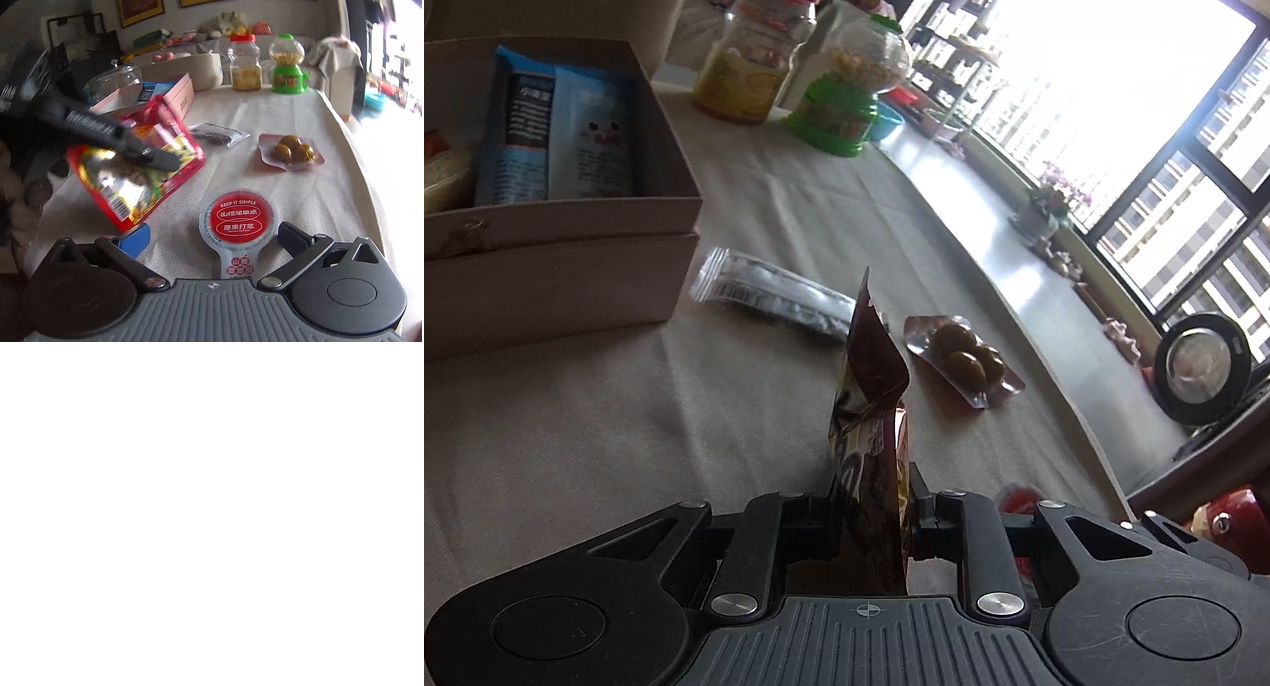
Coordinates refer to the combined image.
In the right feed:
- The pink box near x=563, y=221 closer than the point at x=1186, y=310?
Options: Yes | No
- Yes
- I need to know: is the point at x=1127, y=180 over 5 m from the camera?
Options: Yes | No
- No
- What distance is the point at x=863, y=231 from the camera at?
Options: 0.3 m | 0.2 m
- 0.3 m
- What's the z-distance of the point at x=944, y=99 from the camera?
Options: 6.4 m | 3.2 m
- 3.2 m
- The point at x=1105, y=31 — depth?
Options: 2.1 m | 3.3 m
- 2.1 m
